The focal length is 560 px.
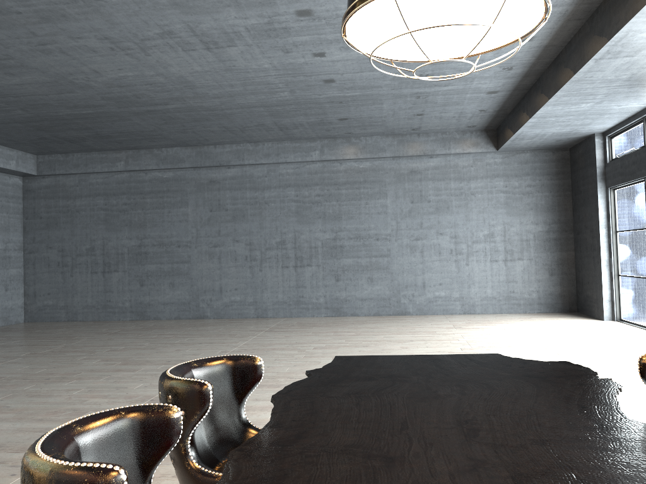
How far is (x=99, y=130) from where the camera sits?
12.0 meters

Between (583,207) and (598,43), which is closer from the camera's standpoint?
(598,43)

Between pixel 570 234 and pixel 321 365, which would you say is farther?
pixel 570 234

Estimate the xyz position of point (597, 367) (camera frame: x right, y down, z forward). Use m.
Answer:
(3.39, 1.62, 6.90)

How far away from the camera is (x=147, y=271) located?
14.2 m

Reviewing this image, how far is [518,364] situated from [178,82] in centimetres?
769

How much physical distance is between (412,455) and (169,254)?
1328cm

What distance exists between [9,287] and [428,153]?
430 inches

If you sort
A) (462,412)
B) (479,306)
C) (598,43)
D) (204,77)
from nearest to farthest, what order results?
(462,412)
(598,43)
(204,77)
(479,306)

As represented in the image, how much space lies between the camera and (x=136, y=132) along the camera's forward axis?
40.3ft

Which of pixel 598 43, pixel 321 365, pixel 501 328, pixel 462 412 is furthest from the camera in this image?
pixel 501 328

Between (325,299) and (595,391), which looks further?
(325,299)

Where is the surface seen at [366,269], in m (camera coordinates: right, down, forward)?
(1.05, 0.80, 13.54)

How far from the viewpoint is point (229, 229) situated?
1399 centimetres

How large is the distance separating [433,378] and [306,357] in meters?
5.89

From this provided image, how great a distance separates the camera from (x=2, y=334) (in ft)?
39.7

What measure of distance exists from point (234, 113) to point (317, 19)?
4571mm

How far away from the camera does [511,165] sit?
43.3 ft

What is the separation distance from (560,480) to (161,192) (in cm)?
1383

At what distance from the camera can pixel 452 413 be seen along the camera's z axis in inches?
76.2

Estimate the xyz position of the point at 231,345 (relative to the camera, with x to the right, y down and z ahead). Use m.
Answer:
(-1.57, 1.88, 9.65)

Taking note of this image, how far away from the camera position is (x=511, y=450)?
1.56m

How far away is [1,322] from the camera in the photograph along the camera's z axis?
541 inches
